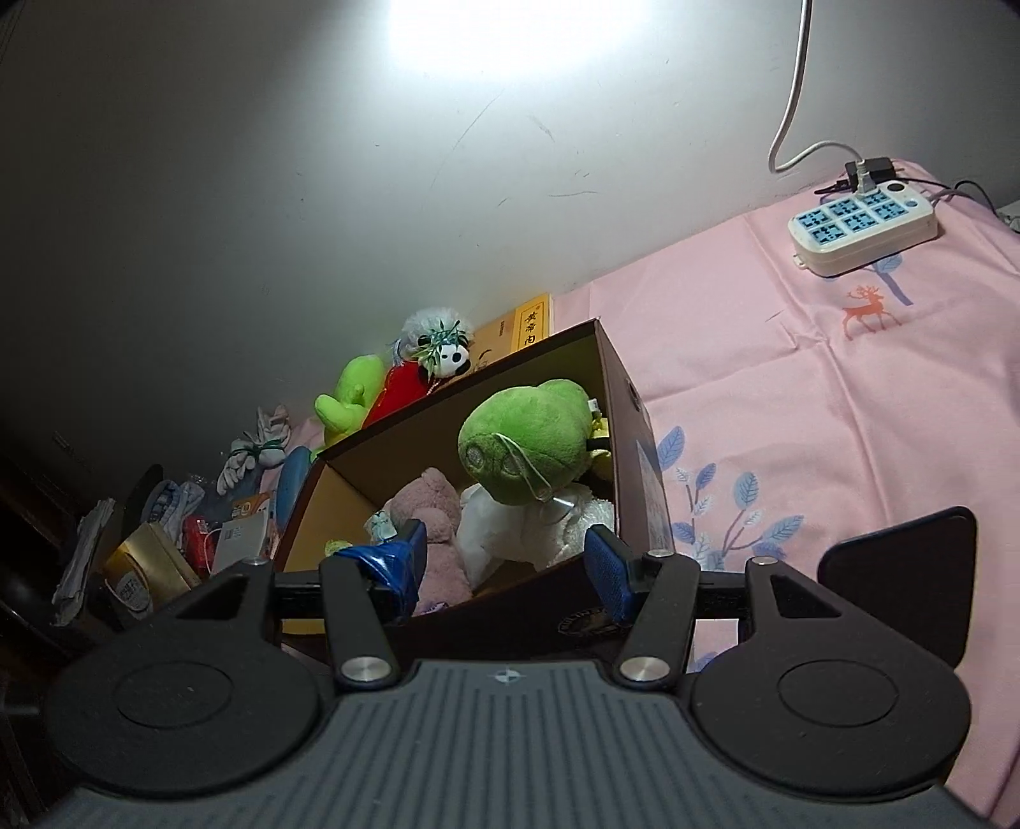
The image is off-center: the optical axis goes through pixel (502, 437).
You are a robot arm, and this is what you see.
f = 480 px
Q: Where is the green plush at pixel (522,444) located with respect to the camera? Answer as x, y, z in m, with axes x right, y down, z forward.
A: [0.008, 0.017, 0.278]
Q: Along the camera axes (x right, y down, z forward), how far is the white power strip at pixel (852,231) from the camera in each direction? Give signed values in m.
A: [0.341, -0.182, 0.356]
